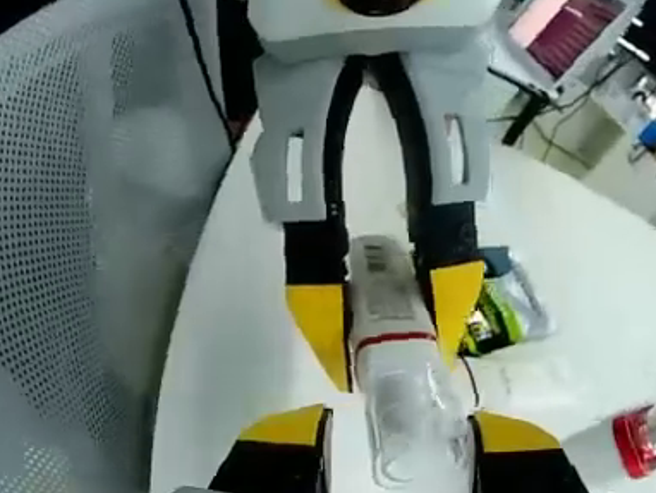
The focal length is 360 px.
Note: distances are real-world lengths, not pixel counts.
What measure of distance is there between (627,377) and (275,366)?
1.323 feet

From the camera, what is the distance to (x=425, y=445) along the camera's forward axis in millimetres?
87

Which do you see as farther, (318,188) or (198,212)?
(198,212)

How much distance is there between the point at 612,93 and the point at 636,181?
1185 mm

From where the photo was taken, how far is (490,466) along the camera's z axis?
7.1 cm

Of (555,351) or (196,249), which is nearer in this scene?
(196,249)

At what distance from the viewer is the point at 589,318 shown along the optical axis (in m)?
0.356

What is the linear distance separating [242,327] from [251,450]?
0.164 metres

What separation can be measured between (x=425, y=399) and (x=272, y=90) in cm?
11.5

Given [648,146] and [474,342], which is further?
[648,146]

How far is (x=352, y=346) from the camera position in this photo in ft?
0.404

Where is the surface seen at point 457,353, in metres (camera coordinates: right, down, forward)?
(0.101, 0.086, 0.269)

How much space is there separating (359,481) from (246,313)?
0.436ft

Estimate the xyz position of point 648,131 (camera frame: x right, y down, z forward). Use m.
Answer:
(2.505, -0.961, 1.977)

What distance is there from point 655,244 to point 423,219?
933 millimetres

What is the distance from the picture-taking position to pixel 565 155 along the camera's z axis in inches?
114.84

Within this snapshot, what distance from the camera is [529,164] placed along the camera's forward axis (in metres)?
0.601

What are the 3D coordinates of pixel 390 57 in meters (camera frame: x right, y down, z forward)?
(0.021, -0.071, 0.123)

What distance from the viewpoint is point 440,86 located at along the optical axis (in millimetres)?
119

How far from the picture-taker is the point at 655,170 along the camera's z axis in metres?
1.807

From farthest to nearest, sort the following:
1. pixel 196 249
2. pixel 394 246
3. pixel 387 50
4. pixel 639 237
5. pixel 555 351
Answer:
pixel 639 237 > pixel 555 351 > pixel 196 249 > pixel 394 246 > pixel 387 50

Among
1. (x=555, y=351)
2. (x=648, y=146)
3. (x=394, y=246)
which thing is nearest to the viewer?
(x=394, y=246)

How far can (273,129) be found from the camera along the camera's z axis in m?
0.129
